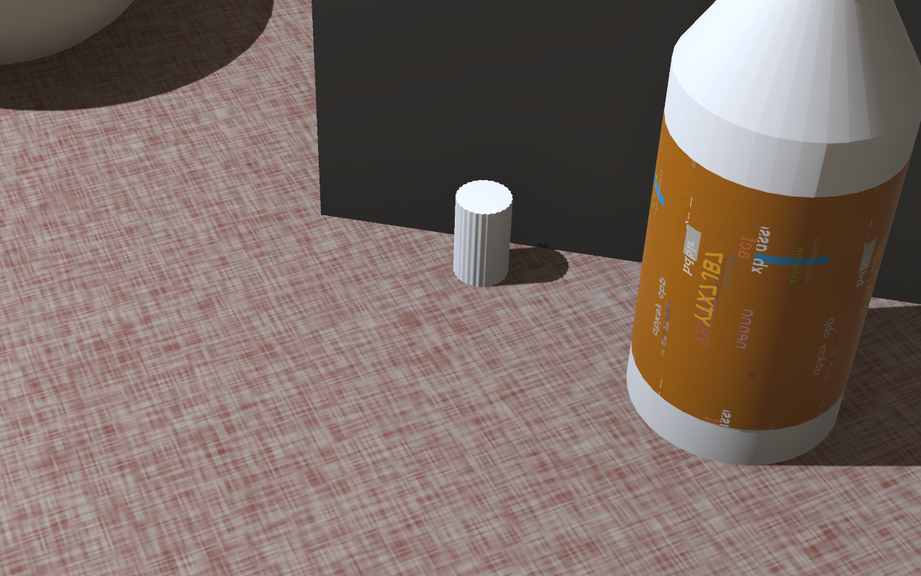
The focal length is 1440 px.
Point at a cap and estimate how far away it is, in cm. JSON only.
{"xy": [482, 232], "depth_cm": 47.1}
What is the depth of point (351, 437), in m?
0.432
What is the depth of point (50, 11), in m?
0.536
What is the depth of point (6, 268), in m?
0.487
